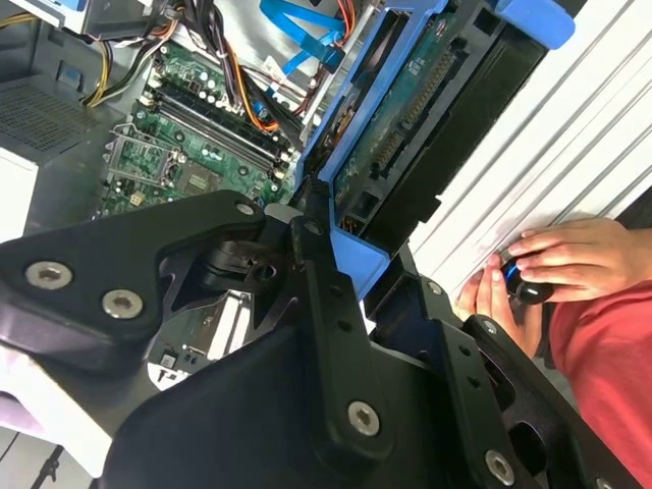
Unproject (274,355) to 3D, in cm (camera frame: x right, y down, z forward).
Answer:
(-1.0, 2.2, 8.0)

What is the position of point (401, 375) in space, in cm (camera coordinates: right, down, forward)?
(1.7, 3.0, 8.9)

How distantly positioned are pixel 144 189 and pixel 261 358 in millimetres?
439

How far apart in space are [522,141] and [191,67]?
359mm

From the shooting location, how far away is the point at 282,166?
429 millimetres

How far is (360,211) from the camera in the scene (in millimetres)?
132

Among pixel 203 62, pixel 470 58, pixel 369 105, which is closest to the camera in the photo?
pixel 470 58

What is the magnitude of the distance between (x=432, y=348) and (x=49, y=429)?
0.081 metres

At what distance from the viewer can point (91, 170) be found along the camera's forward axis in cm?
40.6

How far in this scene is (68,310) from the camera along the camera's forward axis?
0.064 m

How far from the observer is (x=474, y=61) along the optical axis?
4.08 inches

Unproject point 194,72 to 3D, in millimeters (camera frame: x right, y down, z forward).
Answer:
(-129, -167, 397)

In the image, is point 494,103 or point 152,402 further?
point 494,103

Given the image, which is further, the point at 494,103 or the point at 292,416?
the point at 494,103

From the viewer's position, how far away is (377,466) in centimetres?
6.3

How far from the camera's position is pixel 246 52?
40.4cm

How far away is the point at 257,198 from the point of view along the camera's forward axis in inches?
18.26

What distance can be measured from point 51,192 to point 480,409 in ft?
1.247

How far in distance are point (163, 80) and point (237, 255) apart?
1.166ft

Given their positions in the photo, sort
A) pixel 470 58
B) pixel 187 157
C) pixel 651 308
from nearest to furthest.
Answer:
pixel 470 58
pixel 187 157
pixel 651 308

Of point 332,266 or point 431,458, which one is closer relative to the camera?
point 431,458

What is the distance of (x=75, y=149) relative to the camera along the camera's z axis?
1.141ft

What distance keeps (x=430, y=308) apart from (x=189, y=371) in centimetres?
34.4
